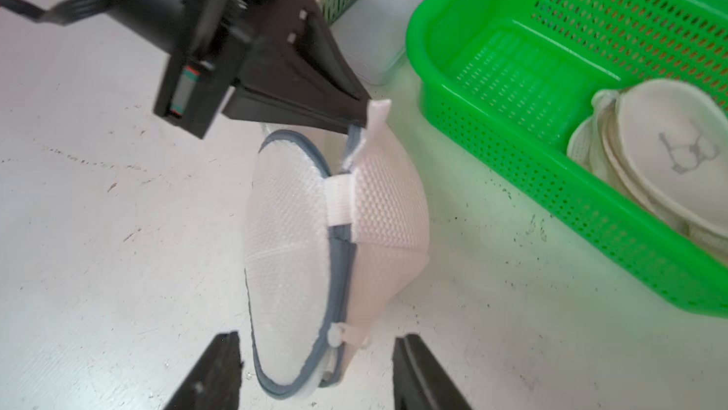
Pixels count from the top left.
Query: Does the small white box at 373,29 appear on the left or right relative to the tool tip?
Result: right
Query: displacement to the green basket at 480,40, fingertip origin, gripper axes
Use cm. No need to be exact.
Result: right 20 centimeters; up 3 centimeters; forward 38 centimeters
Query: Along the approach vector, what's the offset from the TCP to the small white box at 373,29? Use cm. No need to be exact.
Result: 35 centimeters
Query: Forward distance along the approach axis, fingertips to the laundry bag at 326,239? Use cm. No need to be exact.
Result: 7 centimeters
Query: on the wrist cam picture how far up or down is the small white box at 373,29 from where the fingers aim
Use cm. No need to be exact.
Result: up 5 centimeters
